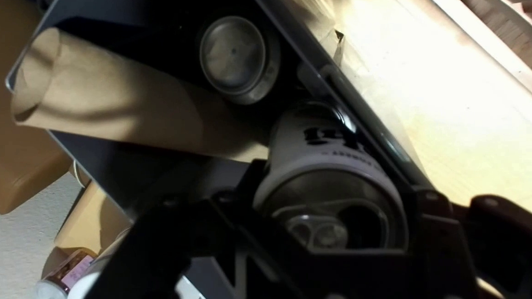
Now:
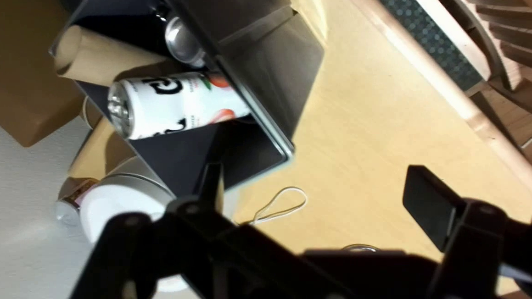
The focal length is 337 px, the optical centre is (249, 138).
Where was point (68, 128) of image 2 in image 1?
[56, 186]
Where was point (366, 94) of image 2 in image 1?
[434, 132]
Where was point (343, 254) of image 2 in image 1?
on the gripper
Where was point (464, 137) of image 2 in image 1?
out of view
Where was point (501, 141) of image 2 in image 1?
out of view
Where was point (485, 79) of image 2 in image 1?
out of view
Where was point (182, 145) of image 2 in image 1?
hidden
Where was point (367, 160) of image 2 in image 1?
hidden
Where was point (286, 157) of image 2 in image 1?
hidden
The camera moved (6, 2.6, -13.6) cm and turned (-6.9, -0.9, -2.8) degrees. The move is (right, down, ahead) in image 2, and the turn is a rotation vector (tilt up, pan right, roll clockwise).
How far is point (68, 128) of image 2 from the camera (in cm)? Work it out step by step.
In image 1: (56, 186)
Lens distortion: small
Corrected for the turn = (56, 186) rotated by (6.9, 0.9, 2.8) degrees = (63, 136)
Shift in y = 136 − 128 = 8 px, too small to triangulate
Depth ≈ 105.3 cm
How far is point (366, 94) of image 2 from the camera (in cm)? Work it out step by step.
In image 1: (434, 132)
Lens distortion: small
Corrected for the turn = (434, 132) rotated by (6.9, 0.9, 2.8) degrees = (444, 100)
Shift in x = 444 − 366 = 78 px
Pixels from centre = 444 − 249 = 195 px
Depth = (focal length × move right − pixels from centre × move ahead) ÷ shift = (337 × 6 − 195 × (-13.6)) ÷ 78 = (2022 − (-2652)) ÷ 78 = 4674 ÷ 78 = 59.9 cm
